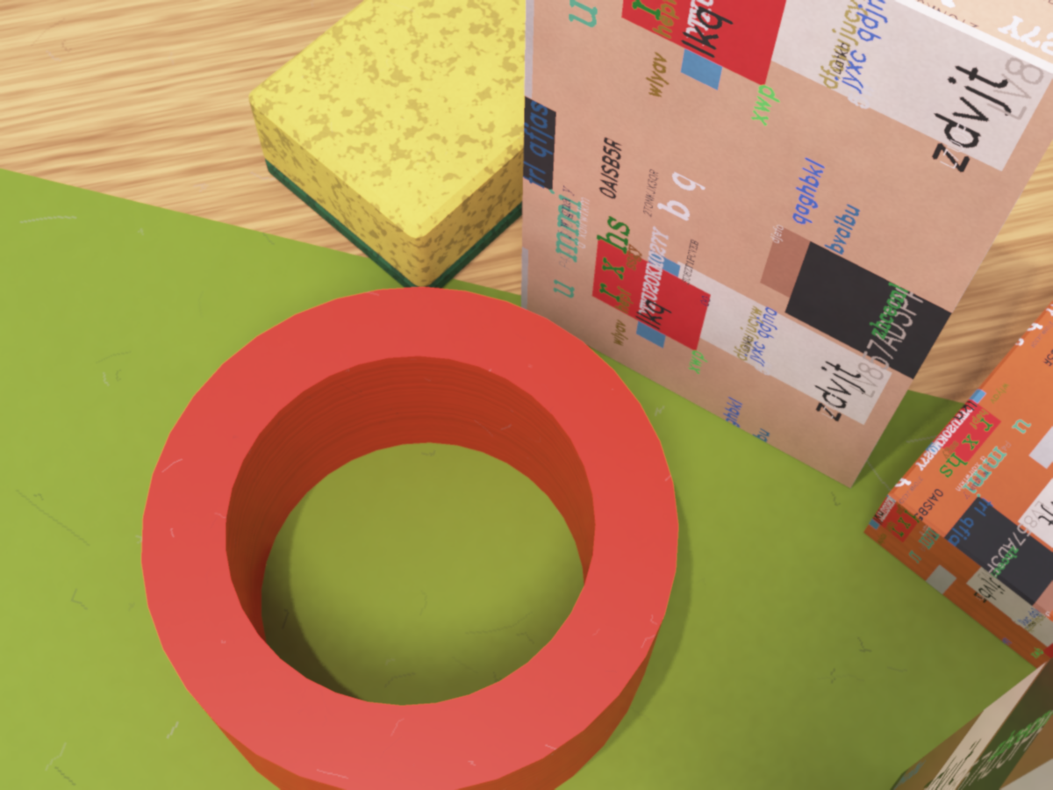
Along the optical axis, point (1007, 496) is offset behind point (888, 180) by 7.5 cm.
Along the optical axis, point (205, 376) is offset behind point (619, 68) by 9.9 cm.
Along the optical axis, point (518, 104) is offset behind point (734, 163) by 8.9 cm.
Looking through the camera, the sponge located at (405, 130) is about 35.9 cm away.
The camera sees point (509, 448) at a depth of 34.9 cm.
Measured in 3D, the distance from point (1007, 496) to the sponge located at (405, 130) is 16.6 cm.
